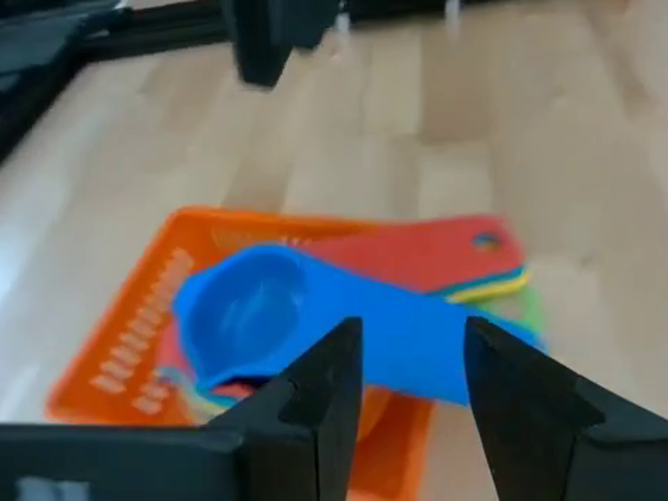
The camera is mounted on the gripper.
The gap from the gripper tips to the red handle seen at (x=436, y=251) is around 6.4 cm.
